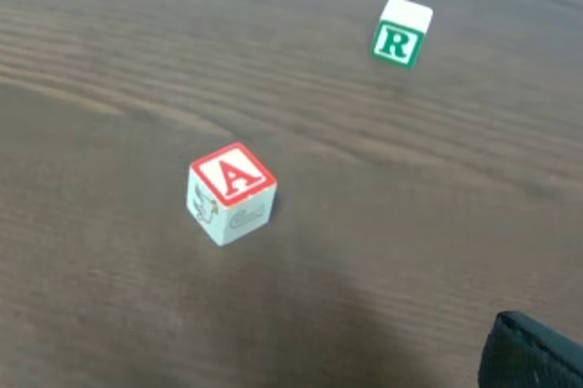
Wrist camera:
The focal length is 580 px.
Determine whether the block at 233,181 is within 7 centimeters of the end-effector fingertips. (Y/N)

N

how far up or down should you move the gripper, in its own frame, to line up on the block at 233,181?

down by 6.2 centimeters

